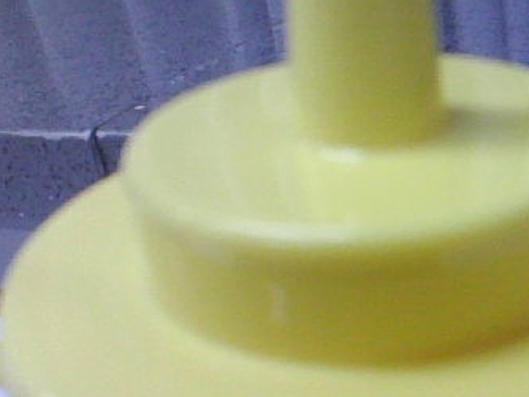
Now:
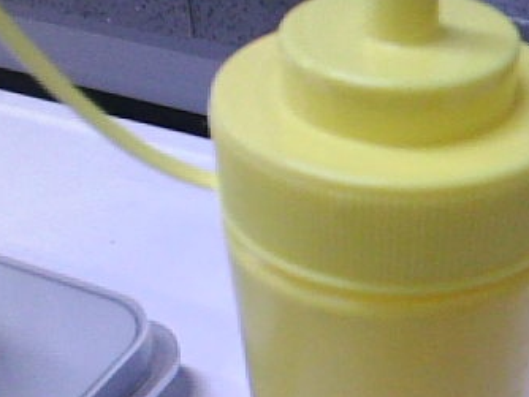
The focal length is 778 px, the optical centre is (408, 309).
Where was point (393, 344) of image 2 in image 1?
out of view
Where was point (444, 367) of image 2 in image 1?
out of view
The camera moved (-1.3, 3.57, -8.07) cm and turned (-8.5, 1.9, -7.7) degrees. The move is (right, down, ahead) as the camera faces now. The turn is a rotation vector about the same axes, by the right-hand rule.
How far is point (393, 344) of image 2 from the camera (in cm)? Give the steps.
In image 1: out of view, so can't triangulate
Estimated depth: about 12.8 cm
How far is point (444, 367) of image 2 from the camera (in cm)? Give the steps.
In image 1: out of view, so can't triangulate
Estimated depth: about 13.5 cm
